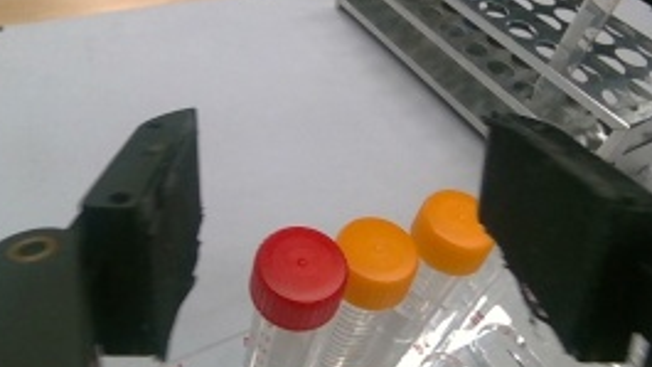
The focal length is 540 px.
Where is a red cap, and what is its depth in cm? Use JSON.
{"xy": [296, 284], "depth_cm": 11.2}
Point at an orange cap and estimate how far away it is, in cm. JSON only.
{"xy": [377, 245], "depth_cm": 12.9}
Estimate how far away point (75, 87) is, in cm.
33.5
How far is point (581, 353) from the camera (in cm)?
7.6
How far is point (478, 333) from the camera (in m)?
0.251
